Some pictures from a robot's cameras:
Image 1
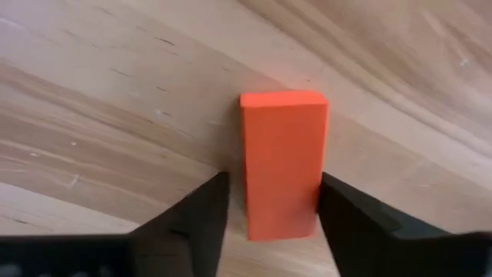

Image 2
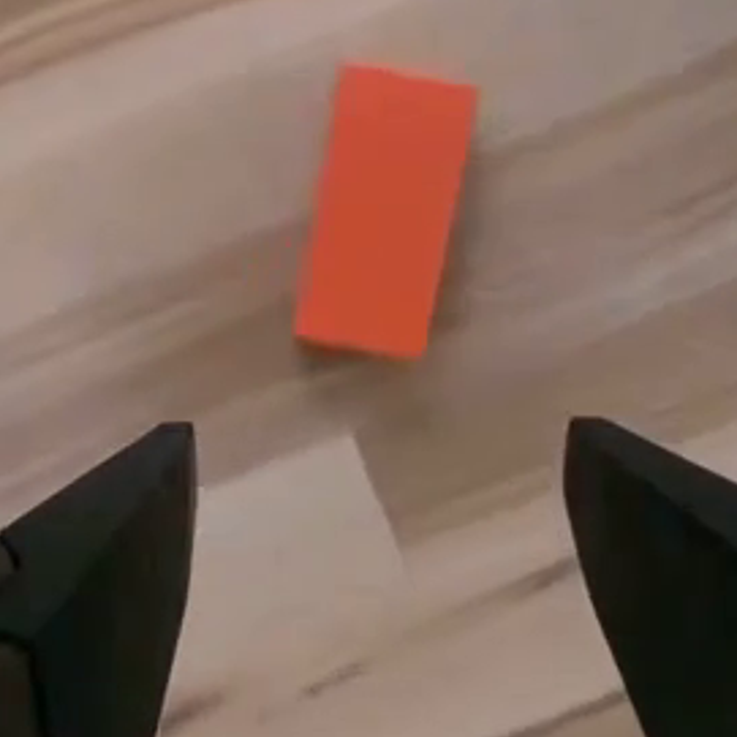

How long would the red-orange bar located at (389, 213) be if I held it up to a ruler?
6.1 cm
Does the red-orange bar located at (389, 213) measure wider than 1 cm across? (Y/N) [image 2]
Y
